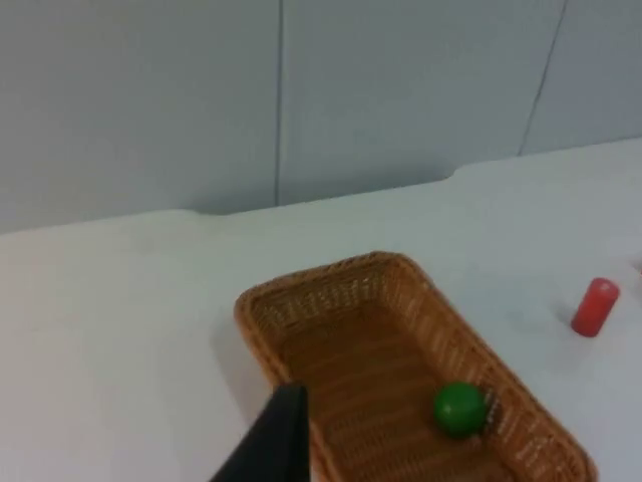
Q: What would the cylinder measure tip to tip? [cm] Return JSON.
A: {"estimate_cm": 6.8}
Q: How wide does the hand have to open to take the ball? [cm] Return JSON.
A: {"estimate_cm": 4.5}
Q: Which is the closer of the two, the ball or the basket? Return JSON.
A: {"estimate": "ball"}
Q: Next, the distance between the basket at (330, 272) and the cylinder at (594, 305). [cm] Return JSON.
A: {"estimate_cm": 27.5}
